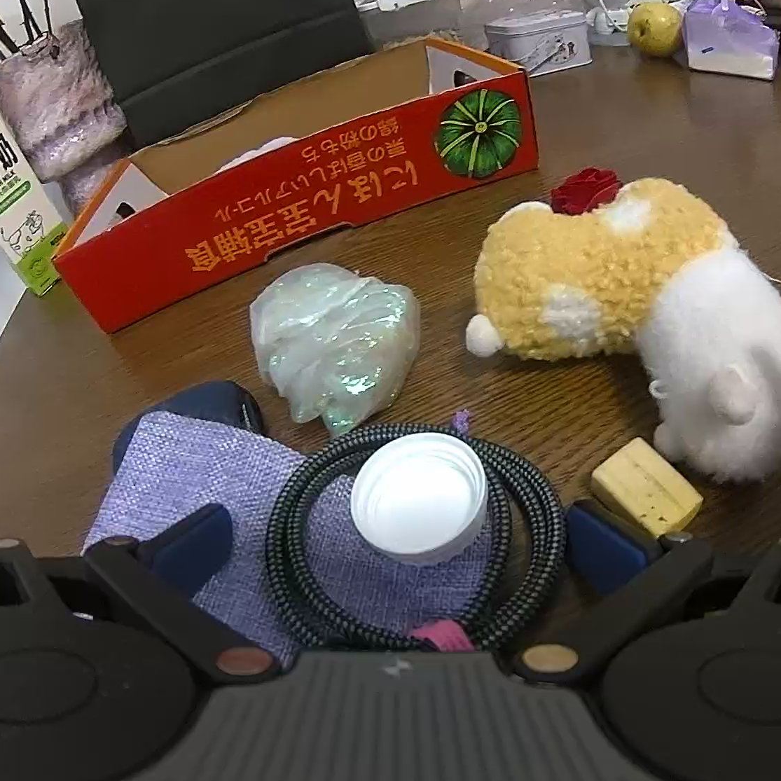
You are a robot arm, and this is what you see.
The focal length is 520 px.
Query: In the robot's view, is the white lid narrower than 9.4 cm? Return JSON.
Result: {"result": true}
Query: Horizontal direction for moving the red cardboard box located at (302, 207) to the apple? (left/right)
Return JSON.
Result: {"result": "right"}
Query: Measured from the yellow-and-white plush toy, is the white lid up or down in the camera frame? Return JSON.
Result: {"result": "down"}
